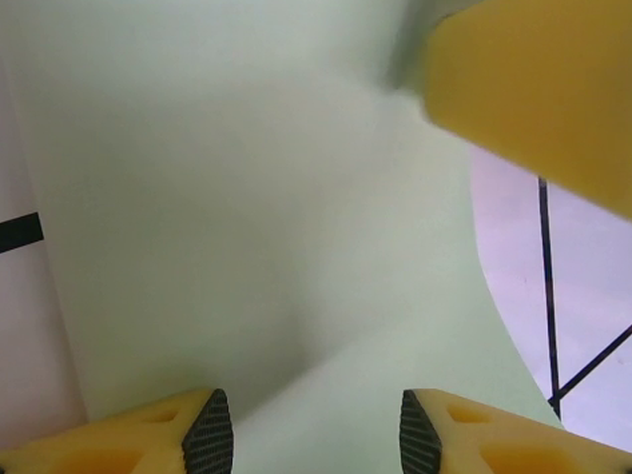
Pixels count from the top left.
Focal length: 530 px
Tell me the distance between the camera and point (169,437). In centimetres, please. Reply in plain English.
=> Its depth is about 7.1 cm.
Looking at this photo, what's the depth of point (617,194)? In centimetres, please. Reply in plain English.
=> Close to 6.0 cm.
Can you tell me whether point (380,351) or point (106,24) is closer to the camera? Reply in plain English.
=> I'd say point (106,24).
Between point (281,126) and point (460,371), how much farther out is the latter? In centimetres, please. Reply in plain English.
=> About 4.4 cm further away.
Say the depth of point (91,258). In centimetres, please. Reply in plain English.
=> About 7.8 cm from the camera.
